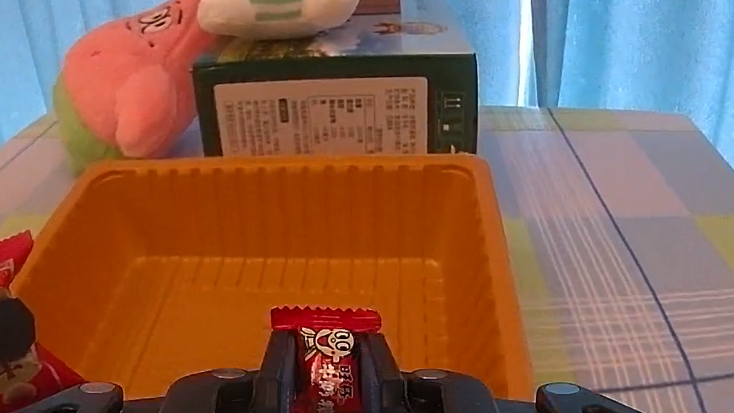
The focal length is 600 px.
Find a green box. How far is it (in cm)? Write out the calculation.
Position in the image: (383, 81)
Edge pixels: (193, 78), (476, 72)
Apparent span = √((476 - 193)² + (78 - 72)²) = 283 px
Actual span ≈ 19.9 cm
Depth = focal length · actual span / apparent span = 600 · 19.9 / 283 = 42.2 cm
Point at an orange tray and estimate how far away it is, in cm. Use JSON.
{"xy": [156, 277], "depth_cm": 39.8}
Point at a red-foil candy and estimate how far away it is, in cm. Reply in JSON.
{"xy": [325, 404], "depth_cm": 11.9}
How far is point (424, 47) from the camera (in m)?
0.41
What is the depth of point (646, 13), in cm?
61.6
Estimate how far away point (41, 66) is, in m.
1.04
